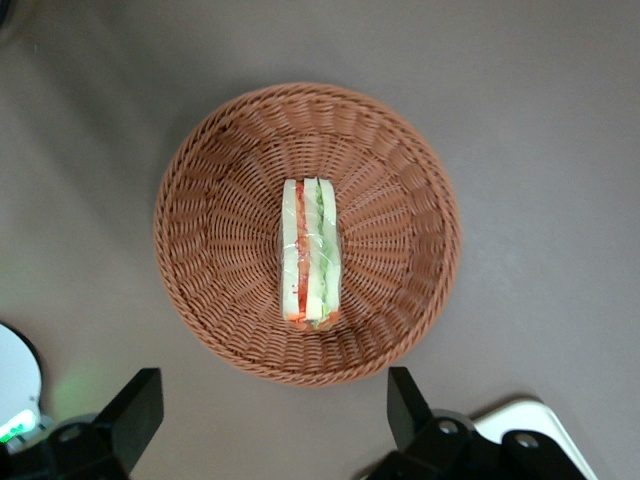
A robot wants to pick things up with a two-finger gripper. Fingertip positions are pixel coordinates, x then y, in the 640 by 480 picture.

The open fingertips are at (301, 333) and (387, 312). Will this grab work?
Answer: No

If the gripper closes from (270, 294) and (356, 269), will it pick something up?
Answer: Yes

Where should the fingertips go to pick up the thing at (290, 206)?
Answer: [[270, 278], [354, 265]]

